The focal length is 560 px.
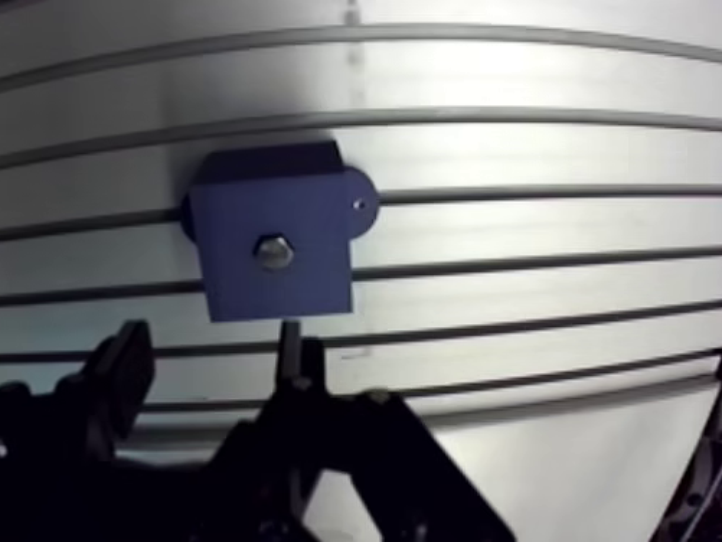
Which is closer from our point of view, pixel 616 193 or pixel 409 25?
pixel 409 25

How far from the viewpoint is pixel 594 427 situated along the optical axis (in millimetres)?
425

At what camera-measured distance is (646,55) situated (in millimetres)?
305

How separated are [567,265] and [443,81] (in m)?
0.156

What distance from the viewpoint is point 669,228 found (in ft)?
1.186

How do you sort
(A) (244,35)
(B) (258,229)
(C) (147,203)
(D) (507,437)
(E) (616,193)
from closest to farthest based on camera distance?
(B) (258,229) → (A) (244,35) → (C) (147,203) → (E) (616,193) → (D) (507,437)

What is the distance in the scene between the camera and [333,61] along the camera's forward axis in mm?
294

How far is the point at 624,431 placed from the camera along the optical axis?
0.432m

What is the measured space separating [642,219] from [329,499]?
1.074 feet

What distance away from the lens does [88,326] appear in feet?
1.152

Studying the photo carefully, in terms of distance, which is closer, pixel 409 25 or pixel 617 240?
pixel 409 25

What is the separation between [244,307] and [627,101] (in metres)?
0.270

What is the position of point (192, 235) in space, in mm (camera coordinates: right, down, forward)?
(-100, -21, 318)

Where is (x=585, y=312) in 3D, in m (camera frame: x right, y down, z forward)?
(0.167, 0.029, 0.385)

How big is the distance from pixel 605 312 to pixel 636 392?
96 millimetres

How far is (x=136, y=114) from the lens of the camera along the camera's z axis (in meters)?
0.294

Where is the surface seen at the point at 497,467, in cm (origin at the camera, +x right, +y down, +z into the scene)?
(11.7, 16.3, 43.2)

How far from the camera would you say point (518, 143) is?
1.066ft

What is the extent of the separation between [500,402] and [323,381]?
0.306 metres

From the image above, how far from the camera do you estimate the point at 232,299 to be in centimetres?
27.3

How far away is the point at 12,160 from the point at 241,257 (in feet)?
0.598

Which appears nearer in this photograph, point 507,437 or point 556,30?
point 556,30

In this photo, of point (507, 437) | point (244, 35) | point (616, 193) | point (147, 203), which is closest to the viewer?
point (244, 35)
